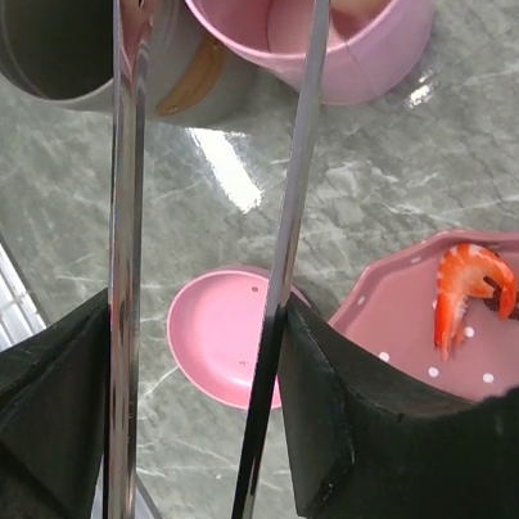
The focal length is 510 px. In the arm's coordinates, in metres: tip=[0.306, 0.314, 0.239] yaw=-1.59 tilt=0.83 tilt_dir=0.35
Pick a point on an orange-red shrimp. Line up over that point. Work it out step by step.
Orange-red shrimp: pixel (466, 263)
Where the gripper would land: (326, 228)
Gap right in the picture: about 0.088 m
Gap up in the picture: about -0.015 m
Picture right, in the arm's axes = (cos(yaw), sin(yaw)) = (cos(-1.59), sin(-1.59)) = (-0.019, -1.000)
Picture up, in the arm's axes = (-sin(yaw), cos(yaw)) = (1.000, -0.019)
Move = gap right * picture right + gap up * picture up = 0.088 * (-0.019, -1.000) + (-0.015) * (1.000, -0.019) = (-0.017, -0.088) m
New position = tip + move = (0.306, 0.314) + (-0.017, -0.088) = (0.289, 0.226) m
Length of the move = sqrt((-0.017)^2 + (-0.088)^2) = 0.090 m
Lined up already (within 0.02 m)? 0.090 >= 0.02, so no
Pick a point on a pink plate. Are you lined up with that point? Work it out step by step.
Pink plate: pixel (387, 315)
Where the gripper would land: (326, 228)
Gap right in the picture: about 0.043 m
Gap up in the picture: about -0.056 m
Picture right, in the arm's axes = (cos(yaw), sin(yaw)) = (cos(-1.59), sin(-1.59)) = (-0.019, -1.000)
Picture up, in the arm's axes = (-sin(yaw), cos(yaw)) = (1.000, -0.019)
Move = gap right * picture right + gap up * picture up = 0.043 * (-0.019, -1.000) + (-0.056) * (1.000, -0.019) = (-0.057, -0.042) m
New position = tip + move = (0.306, 0.314) + (-0.057, -0.042) = (0.249, 0.272) m
Length of the move = sqrt((-0.057)^2 + (-0.042)^2) = 0.071 m
Lined up (within 0.02 m)? 0.071 >= 0.02, so no
